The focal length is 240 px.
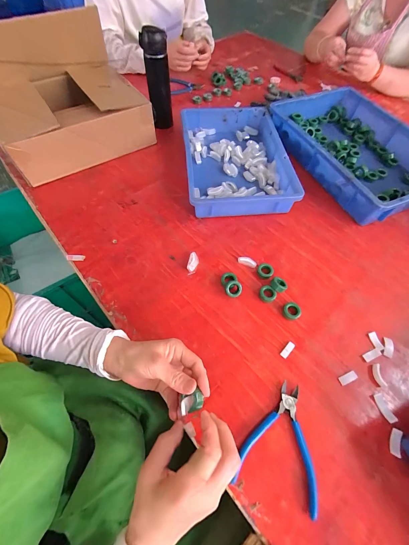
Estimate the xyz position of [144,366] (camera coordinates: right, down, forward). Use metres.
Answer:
(-0.076, 0.119, 0.310)

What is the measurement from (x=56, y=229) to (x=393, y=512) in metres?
0.71

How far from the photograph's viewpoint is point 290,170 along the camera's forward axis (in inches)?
22.39

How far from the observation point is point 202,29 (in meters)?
0.96

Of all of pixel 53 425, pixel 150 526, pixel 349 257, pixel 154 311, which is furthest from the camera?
pixel 349 257

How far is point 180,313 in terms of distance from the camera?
0.44 meters

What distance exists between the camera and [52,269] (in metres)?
1.21

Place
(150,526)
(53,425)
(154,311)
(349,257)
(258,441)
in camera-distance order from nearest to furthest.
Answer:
1. (150,526)
2. (53,425)
3. (258,441)
4. (154,311)
5. (349,257)

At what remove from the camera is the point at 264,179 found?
0.60 metres

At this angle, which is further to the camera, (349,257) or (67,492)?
(349,257)

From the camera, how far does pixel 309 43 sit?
101.6 cm

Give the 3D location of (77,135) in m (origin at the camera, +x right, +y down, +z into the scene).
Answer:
(-0.294, -0.317, 0.567)

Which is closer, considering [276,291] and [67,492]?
[67,492]

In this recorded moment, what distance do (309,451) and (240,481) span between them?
0.330ft

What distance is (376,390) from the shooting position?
383 millimetres

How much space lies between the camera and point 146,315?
0.44 metres

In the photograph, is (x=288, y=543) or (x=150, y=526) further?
(x=288, y=543)

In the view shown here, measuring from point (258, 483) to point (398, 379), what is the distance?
0.884 ft

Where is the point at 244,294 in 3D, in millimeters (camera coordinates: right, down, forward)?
(74, 40, 458)

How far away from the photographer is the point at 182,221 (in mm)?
541

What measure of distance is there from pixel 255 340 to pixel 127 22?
1068 millimetres

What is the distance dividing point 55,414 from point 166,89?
2.501ft

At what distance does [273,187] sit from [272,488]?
22.25 inches
